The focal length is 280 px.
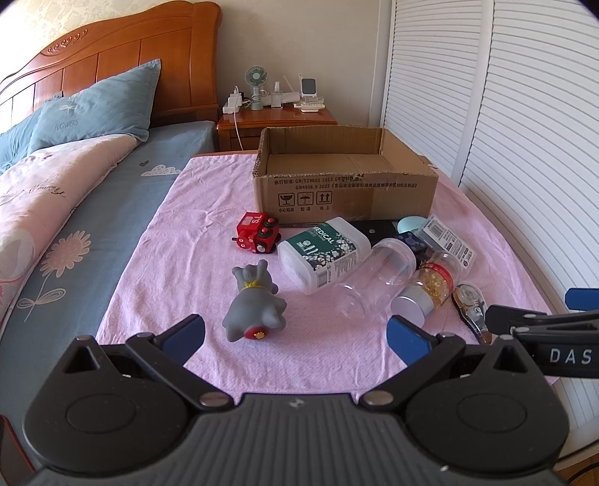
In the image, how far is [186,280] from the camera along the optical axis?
30.6cm

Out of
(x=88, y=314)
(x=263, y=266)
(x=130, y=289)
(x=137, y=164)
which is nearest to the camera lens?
(x=263, y=266)

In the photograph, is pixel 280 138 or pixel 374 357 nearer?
pixel 374 357

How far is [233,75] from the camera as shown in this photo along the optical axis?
1.142 metres

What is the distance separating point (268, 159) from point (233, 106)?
737mm

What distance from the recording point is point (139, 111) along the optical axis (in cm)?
87.7

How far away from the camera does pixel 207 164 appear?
541mm

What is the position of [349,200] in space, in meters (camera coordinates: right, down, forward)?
(0.069, -0.066, 0.358)

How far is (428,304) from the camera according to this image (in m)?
0.234

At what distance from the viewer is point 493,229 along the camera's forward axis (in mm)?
379

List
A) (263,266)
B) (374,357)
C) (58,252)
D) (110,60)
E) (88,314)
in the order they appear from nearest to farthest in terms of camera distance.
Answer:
(374,357)
(263,266)
(88,314)
(58,252)
(110,60)

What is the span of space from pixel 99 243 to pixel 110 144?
46.3 cm

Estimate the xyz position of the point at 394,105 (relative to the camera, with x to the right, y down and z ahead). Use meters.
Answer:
(0.481, -0.710, 1.177)

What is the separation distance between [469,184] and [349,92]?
2.945 ft

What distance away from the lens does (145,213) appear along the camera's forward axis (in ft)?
1.840

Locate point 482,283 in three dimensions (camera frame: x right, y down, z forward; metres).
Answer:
(0.239, 0.042, 0.301)

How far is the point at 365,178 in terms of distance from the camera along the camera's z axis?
13.30 inches

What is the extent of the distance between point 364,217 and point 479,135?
21.26 inches

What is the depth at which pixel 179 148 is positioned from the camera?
2.784ft

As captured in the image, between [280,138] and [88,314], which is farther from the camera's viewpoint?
[280,138]

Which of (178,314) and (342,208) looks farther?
(342,208)

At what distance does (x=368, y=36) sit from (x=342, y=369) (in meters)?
1.488

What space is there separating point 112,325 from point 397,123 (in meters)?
1.354
